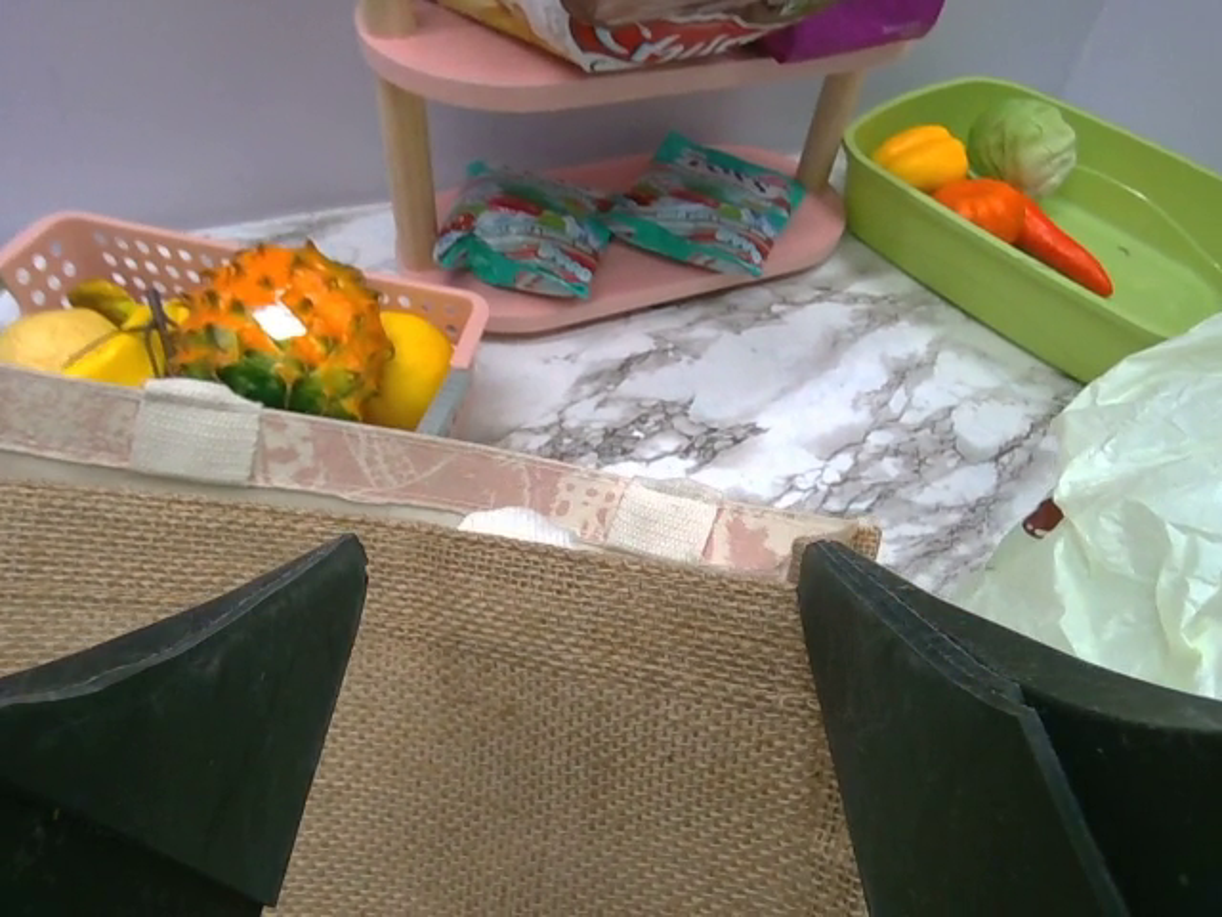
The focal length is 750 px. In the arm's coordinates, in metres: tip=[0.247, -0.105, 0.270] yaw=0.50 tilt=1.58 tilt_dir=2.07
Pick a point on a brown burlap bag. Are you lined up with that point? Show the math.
Brown burlap bag: at (575, 734)
Where the gripper would land if it went straight down: (576, 636)
Error right in the image ≈ 0.001 m
Error up in the image ≈ -0.015 m
Image right, in the arm's axes = (cos(yaw), sin(yaw)) = (cos(0.50), sin(0.50)) = (0.878, 0.479)
Image up, in the arm's axes = (-sin(yaw), cos(yaw)) = (-0.479, 0.878)
Move = error right · image right + error up · image up = 0.001 · (0.878, 0.479) + (-0.015) · (-0.479, 0.878) = (0.008, -0.013) m
New position = tip + move = (0.247, -0.105) + (0.008, -0.013) = (0.255, -0.118) m
Distance to move = √(0.008² + (-0.013)²) = 0.015 m
Lined up (within 0.02 m)? 0.015 < 0.02, so yes
